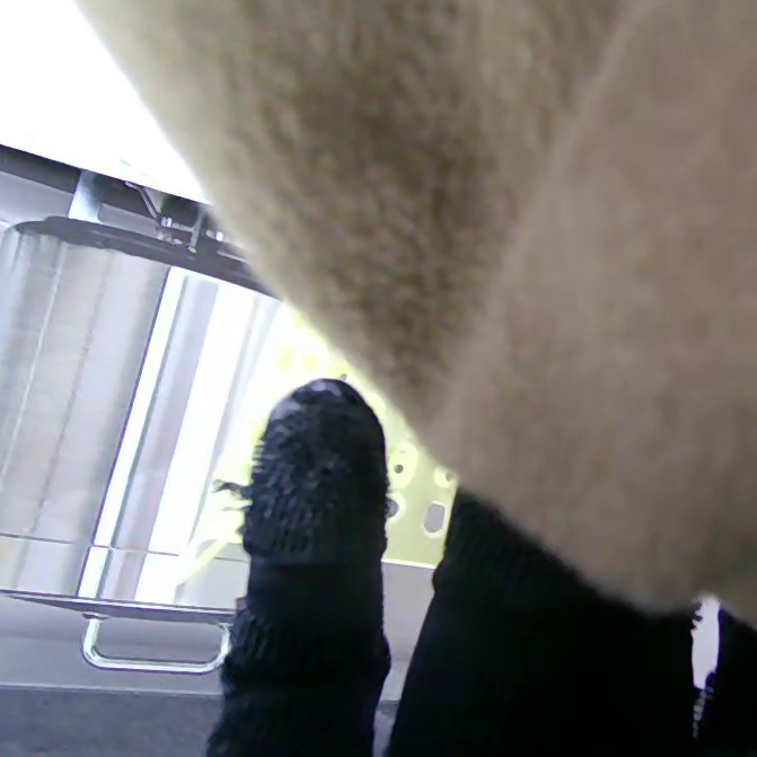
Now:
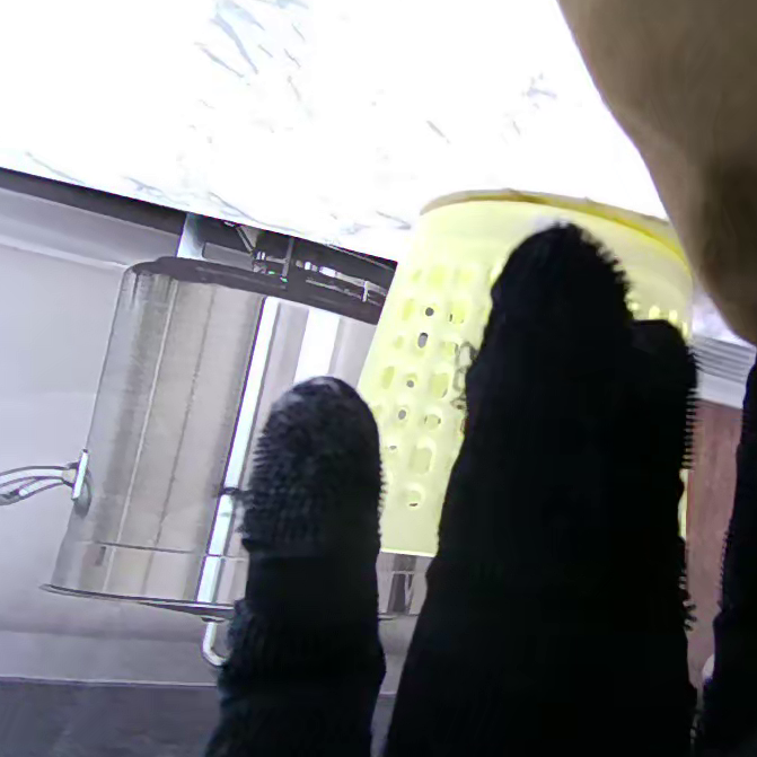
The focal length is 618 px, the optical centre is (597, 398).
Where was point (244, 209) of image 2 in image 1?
[143, 170]
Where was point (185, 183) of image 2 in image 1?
[73, 134]
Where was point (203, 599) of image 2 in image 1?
[86, 594]
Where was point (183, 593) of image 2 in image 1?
[62, 587]
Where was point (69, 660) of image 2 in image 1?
out of view
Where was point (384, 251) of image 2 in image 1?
hidden
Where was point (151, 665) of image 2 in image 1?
[21, 665]
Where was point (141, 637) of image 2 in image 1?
[11, 635]
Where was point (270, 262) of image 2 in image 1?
[176, 229]
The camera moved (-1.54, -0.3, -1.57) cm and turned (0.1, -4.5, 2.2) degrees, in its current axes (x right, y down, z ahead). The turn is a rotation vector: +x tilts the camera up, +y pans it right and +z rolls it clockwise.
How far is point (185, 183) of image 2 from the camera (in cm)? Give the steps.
Match in image 1: (73, 134)
Lens distortion: too large to triangulate
Depth ≈ 36.4 cm
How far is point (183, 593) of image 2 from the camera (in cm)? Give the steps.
Match in image 1: (62, 587)
Lens distortion: too large to triangulate
Depth ≈ 43.8 cm
